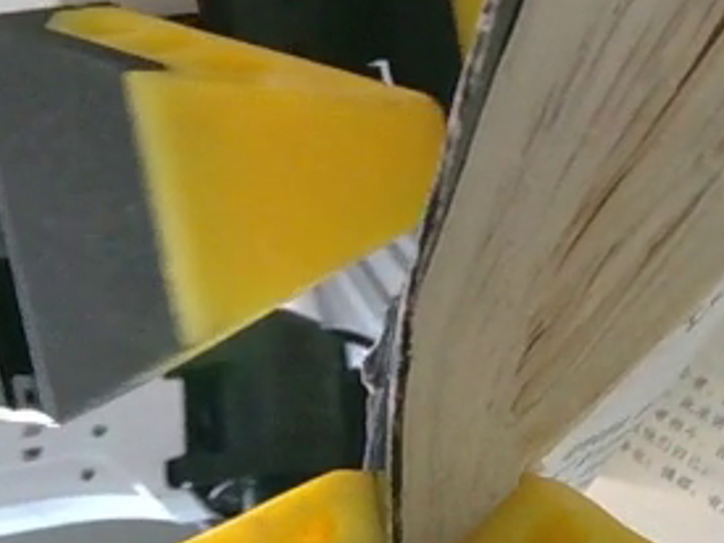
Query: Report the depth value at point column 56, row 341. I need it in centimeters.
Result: 14.8 cm
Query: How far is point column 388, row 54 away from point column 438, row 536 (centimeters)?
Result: 17.8 cm
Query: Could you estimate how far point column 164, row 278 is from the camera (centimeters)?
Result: 13.1 cm
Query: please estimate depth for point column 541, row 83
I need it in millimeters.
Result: 74 mm
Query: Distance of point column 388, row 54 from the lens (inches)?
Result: 9.6 in
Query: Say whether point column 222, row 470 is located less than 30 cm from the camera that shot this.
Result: Nope
